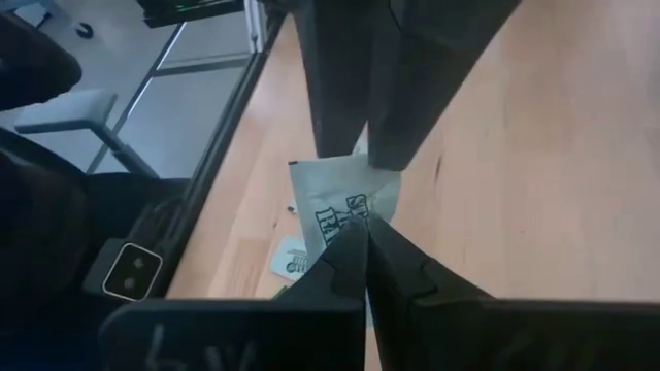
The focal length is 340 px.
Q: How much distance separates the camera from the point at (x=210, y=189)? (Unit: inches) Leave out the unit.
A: 14.4
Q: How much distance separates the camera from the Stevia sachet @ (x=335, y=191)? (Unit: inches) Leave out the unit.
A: 4.3
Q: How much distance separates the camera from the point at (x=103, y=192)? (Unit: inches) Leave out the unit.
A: 29.7
